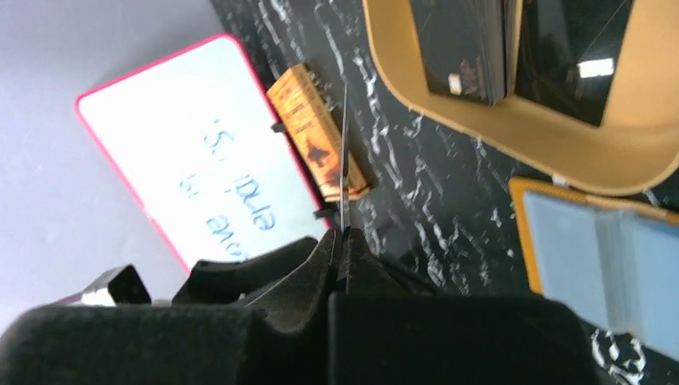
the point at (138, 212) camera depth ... 727 mm.
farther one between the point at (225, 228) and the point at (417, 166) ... The point at (225, 228).
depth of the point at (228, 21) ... 644 mm.
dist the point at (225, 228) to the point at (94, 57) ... 337 mm.
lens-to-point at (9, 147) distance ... 635 mm.
